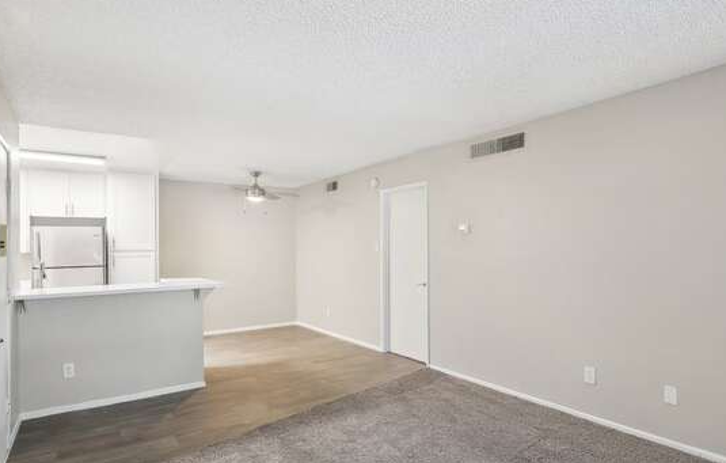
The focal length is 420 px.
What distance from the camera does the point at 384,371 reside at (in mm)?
4671

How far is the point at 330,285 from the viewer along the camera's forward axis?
663 cm

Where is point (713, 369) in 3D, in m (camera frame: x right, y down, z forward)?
(2.26, 0.91, 2.79)

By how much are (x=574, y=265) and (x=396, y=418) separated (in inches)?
76.3

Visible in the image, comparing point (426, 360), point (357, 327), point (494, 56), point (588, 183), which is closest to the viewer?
point (494, 56)

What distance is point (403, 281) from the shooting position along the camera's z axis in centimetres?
535

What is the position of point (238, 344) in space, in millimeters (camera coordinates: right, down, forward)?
(-1844, 1660, 5933)

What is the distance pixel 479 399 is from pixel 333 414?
137cm

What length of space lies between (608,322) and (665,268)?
22.5 inches

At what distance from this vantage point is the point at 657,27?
2.33 metres

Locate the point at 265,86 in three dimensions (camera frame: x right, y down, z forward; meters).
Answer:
(-0.70, -1.02, 2.95)

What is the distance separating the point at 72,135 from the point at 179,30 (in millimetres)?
2543

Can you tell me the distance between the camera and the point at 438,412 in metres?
3.51

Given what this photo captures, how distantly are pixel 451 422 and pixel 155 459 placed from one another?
7.18ft

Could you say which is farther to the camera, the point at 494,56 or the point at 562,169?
the point at 562,169

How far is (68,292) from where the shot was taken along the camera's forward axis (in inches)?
131

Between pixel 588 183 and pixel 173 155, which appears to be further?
pixel 173 155

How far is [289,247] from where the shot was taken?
7.52 metres

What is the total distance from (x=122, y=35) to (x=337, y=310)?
4.88 m

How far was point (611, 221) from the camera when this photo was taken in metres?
3.31

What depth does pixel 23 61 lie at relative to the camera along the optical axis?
8.12 feet

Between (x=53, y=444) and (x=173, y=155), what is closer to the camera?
(x=53, y=444)

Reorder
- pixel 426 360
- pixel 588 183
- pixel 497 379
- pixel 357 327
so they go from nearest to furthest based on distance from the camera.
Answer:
1. pixel 588 183
2. pixel 497 379
3. pixel 426 360
4. pixel 357 327
